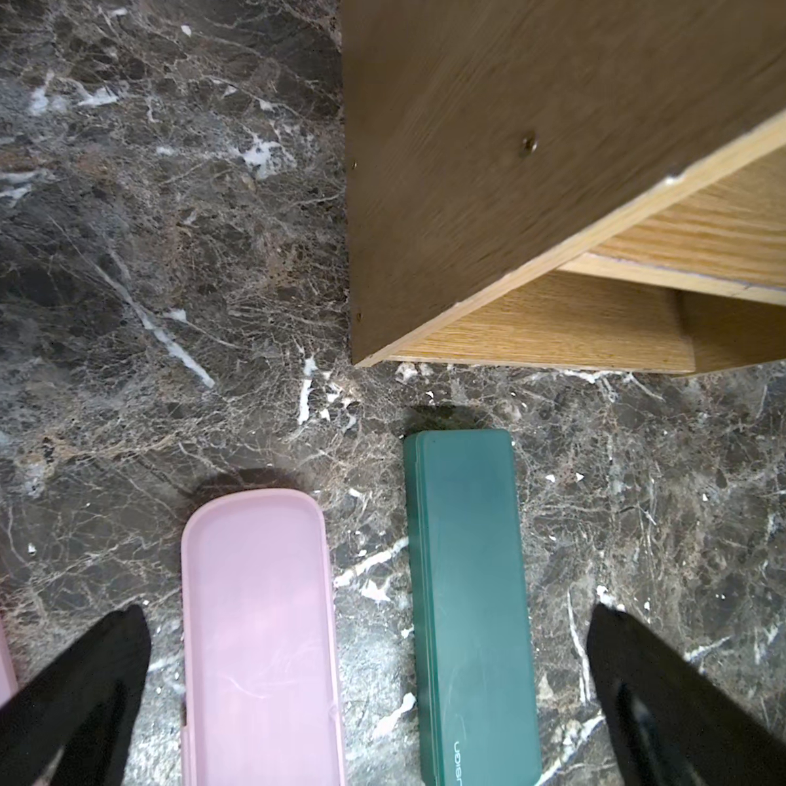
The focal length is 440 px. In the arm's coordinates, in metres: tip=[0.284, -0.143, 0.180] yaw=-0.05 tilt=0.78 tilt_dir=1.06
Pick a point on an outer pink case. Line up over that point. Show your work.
Outer pink case: at (262, 732)
Where the gripper would land: (261, 547)
Offset right in the picture ≈ 0.006 m
Offset up in the picture ≈ -0.082 m
Picture right, in the arm's axes = (cos(yaw), sin(yaw)) = (cos(-0.05), sin(-0.05)) = (0.999, -0.050)
Picture up, in the arm's axes = (-sin(yaw), cos(yaw)) = (0.050, 0.999)
Move = offset right × picture right + offset up × picture up = 0.006 × (0.999, -0.050) + (-0.082) × (0.050, 0.999) = (0.002, -0.082) m
Goal = tip + move = (0.284, -0.143) + (0.002, -0.082) = (0.286, -0.225) m
Distance to move = √(0.002² + (-0.082)²) = 0.082 m
Lined up before moving (within 0.02 m)? 0.082 ≥ 0.02, so no
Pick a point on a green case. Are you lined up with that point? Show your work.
Green case: at (472, 629)
Where the gripper would land: (261, 547)
Offset right in the picture ≈ 0.123 m
Offset up in the picture ≈ -0.048 m
Picture right, in the arm's axes = (cos(yaw), sin(yaw)) = (cos(-0.05), sin(-0.05)) = (0.999, -0.050)
Picture up, in the arm's axes = (-sin(yaw), cos(yaw)) = (0.050, 0.999)
Move = offset right × picture right + offset up × picture up = 0.123 × (0.999, -0.050) + (-0.048) × (0.050, 0.999) = (0.120, -0.054) m
Goal = tip + move = (0.284, -0.143) + (0.120, -0.054) = (0.404, -0.197) m
Distance to move = √(0.120² + (-0.054)²) = 0.132 m
Lined up (within 0.02 m)? 0.132 ≥ 0.02, so no
